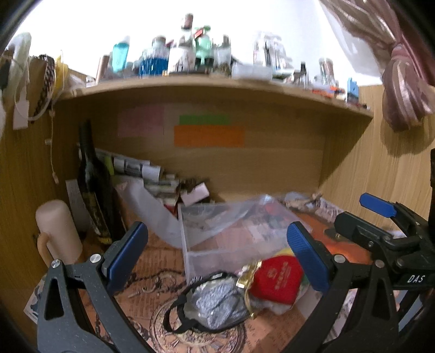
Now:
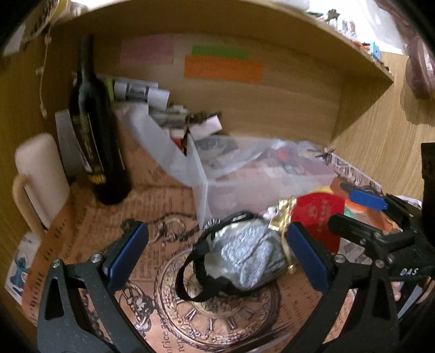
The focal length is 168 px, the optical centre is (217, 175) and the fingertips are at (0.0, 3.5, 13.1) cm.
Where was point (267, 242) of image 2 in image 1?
[232, 297]
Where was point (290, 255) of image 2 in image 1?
[250, 306]
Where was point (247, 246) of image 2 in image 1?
[215, 299]
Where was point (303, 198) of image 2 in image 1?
[266, 261]
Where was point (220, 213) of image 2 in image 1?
[204, 270]
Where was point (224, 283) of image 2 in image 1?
[193, 323]
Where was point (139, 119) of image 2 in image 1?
[136, 193]
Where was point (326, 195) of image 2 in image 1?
[287, 257]
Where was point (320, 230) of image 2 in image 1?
[277, 287]
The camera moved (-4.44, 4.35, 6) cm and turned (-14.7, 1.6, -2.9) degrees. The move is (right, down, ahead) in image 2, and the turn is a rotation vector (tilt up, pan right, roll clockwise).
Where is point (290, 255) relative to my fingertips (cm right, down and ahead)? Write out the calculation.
Match in image 1: (250, 306)
Lens distortion: too large to triangulate
Depth ≈ 14.8 cm
Right of the camera ≈ 7.6 cm
Down from the camera ≈ 8.3 cm
Offset = (right, down, depth) - fingertips = (7.6, 8.3, 14.8) - (0.0, 3.5, 13.1) = (7.6, 4.8, 1.7) cm
Would the fingertips close on that exact spot? no
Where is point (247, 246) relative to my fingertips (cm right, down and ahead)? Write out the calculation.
Match in image 1: (215, 299)
Lens distortion: too large to triangulate
Depth ≈ 15.1 cm
Right of the camera ≈ 2.9 cm
Down from the camera ≈ 6.9 cm
Offset = (right, down, depth) - fingertips = (2.9, 6.9, 15.1) - (0.0, 3.5, 13.1) = (2.9, 3.4, 2.0) cm
Would the fingertips close on that exact spot? no
